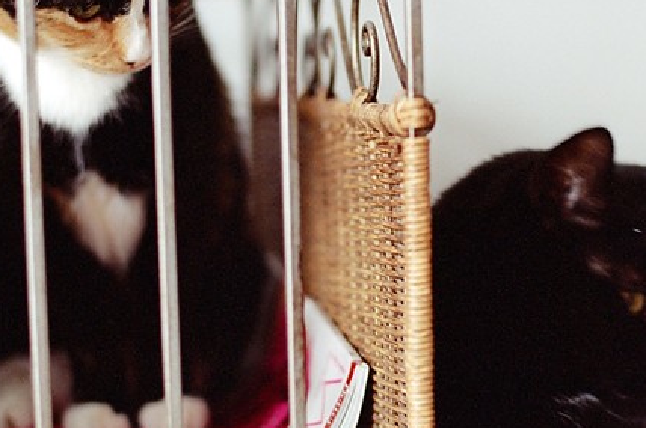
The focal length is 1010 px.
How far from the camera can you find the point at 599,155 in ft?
2.87

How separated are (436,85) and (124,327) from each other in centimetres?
59

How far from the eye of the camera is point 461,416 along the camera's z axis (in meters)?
0.91

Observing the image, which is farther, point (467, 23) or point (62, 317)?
point (467, 23)

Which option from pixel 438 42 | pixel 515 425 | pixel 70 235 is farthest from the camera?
pixel 438 42

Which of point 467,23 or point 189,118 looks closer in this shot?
point 189,118

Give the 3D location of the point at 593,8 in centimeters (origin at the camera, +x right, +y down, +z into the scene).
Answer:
(39, -30, 145)

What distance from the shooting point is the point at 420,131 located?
0.75m

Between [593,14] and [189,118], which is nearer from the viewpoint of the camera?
[189,118]

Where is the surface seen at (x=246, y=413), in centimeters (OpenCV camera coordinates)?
(-8, 21, 108)

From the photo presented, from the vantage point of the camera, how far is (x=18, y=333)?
110 centimetres

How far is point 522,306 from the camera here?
923 millimetres

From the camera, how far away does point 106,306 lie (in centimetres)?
109

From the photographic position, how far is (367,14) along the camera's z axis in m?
1.37

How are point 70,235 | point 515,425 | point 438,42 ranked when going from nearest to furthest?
point 515,425
point 70,235
point 438,42

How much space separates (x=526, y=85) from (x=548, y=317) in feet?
1.97

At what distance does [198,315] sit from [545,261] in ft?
1.27

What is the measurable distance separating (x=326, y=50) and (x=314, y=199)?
0.61 feet

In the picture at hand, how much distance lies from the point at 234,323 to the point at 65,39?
14.4 inches

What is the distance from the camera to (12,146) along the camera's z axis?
1.04 metres

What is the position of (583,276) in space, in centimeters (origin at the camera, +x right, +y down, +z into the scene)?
(24, 6, 93)

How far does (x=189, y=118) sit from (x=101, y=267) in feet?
0.61

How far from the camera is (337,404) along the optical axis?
2.99 feet
